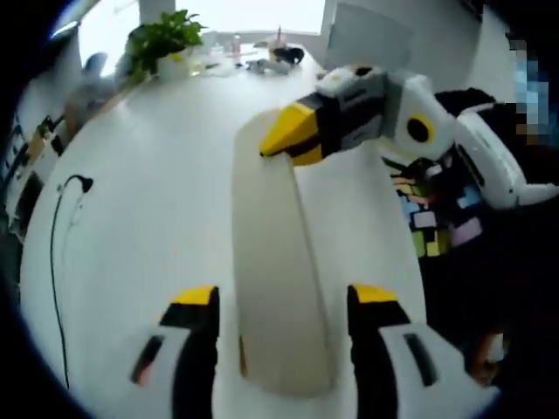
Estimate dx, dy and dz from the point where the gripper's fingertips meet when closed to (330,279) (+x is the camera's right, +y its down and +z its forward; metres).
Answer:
(0.049, 0.024, 0.048)

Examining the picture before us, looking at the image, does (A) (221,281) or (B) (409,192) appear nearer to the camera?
(A) (221,281)

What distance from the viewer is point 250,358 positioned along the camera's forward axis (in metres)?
0.07

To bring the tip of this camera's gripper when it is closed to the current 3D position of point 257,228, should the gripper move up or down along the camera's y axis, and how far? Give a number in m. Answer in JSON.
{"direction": "up", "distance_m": 0.038}

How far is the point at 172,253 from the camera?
17.3cm

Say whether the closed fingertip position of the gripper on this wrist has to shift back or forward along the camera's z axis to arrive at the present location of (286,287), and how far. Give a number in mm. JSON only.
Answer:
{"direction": "back", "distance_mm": 38}

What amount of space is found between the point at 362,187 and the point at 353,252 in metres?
0.10

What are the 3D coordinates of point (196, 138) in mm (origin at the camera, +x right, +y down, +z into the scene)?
(-160, -123, 287)

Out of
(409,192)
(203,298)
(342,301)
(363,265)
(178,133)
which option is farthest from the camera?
(178,133)

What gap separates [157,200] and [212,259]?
0.12 metres

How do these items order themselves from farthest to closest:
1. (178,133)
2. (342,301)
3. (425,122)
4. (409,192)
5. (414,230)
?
(178,133), (409,192), (414,230), (342,301), (425,122)

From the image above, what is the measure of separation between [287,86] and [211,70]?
1.412ft

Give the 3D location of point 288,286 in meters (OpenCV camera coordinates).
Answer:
(0.002, 0.041, 0.086)

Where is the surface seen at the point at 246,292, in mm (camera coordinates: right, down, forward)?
(-21, 47, 91)

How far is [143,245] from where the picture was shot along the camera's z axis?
17.2 centimetres

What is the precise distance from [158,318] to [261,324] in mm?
141

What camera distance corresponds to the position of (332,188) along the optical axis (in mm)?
239

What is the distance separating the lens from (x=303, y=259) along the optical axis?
0.09 metres

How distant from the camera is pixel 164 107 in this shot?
375 millimetres

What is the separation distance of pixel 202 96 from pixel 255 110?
202 millimetres

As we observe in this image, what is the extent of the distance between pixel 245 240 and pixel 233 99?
0.41 meters

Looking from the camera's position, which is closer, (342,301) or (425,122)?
(425,122)

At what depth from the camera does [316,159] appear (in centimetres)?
15.2

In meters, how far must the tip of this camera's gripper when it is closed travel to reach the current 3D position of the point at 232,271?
0.07

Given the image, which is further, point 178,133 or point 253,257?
point 178,133

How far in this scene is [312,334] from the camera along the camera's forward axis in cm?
7.4

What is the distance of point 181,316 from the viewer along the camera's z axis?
6.6 centimetres
